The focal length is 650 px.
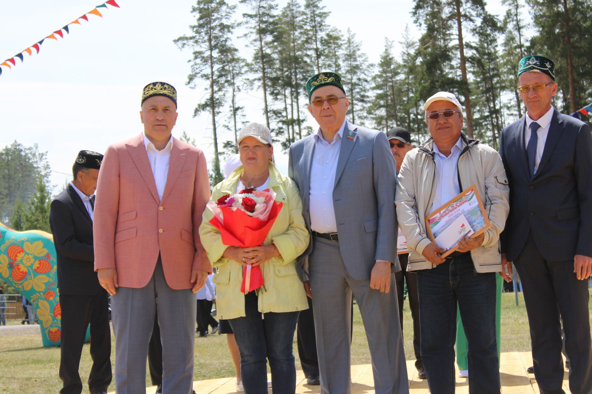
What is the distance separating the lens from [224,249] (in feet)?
13.3

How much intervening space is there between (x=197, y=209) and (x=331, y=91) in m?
1.20

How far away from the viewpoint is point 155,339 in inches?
225

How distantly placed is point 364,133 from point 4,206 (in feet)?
276

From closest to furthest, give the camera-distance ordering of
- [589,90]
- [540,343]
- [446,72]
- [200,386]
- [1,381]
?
[540,343] → [200,386] → [1,381] → [446,72] → [589,90]

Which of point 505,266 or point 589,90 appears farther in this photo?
point 589,90

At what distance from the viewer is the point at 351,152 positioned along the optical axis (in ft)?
13.7

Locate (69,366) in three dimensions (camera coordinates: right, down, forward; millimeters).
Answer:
(-1893, 1415, 5497)

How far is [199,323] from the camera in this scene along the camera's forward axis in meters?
12.9

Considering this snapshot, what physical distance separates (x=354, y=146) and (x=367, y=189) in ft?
0.98

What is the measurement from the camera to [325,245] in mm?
4154

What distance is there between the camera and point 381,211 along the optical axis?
4078mm

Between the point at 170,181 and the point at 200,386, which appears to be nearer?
the point at 170,181

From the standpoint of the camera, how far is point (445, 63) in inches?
1109

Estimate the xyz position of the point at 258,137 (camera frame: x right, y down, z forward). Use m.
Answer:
(-0.24, -0.38, 4.21)

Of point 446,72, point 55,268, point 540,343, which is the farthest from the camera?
point 446,72

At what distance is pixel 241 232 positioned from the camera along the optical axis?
13.0ft

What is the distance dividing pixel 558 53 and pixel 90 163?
95.8 ft

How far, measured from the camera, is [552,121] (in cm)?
407

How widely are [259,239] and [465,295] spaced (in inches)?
50.8

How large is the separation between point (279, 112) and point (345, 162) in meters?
31.2

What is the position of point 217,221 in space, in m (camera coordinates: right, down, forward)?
(-0.48, 0.15, 4.03)

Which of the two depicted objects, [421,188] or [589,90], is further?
[589,90]
